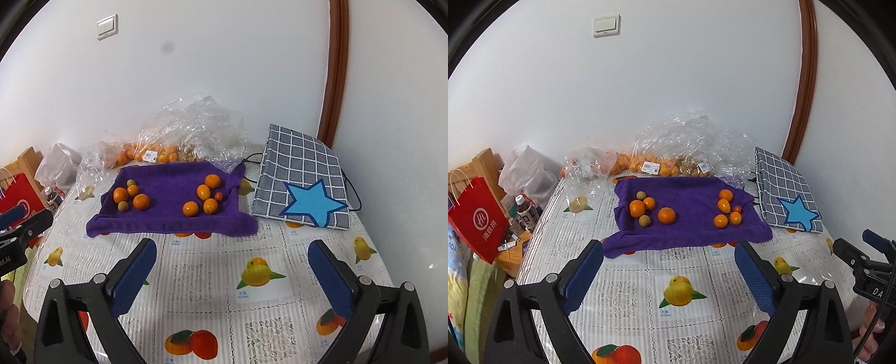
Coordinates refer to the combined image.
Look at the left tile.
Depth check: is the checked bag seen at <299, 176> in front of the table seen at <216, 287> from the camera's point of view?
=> no
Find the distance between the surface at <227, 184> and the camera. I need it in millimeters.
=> 467 millimeters or so.
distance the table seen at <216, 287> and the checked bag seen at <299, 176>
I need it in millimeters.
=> It comes to 341 millimeters.
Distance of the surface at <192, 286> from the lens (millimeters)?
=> Maybe 276 millimeters.
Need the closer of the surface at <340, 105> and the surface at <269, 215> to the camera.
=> It's the surface at <269, 215>.
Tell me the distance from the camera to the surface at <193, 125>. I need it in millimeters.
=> The surface at <193, 125> sits about 550 millimeters away.
